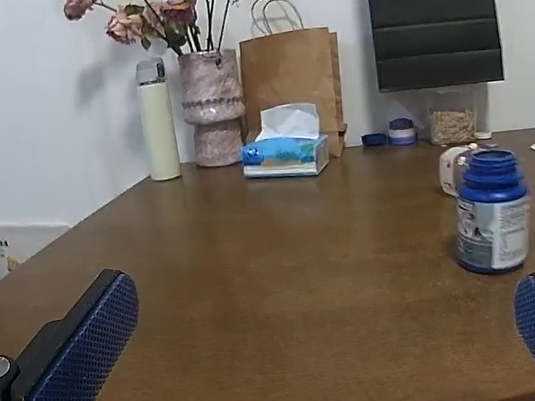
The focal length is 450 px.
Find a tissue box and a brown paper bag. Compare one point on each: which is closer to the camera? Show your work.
Tissue box: at (277, 155), depth: about 75.6 cm
Brown paper bag: at (293, 66), depth: about 90.1 cm
Depths: 75.6 < 90.1
Closer: tissue box
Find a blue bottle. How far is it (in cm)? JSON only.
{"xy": [494, 194], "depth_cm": 34.5}
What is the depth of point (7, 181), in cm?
104.3
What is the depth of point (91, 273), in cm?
42.0
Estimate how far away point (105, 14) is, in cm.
96.0
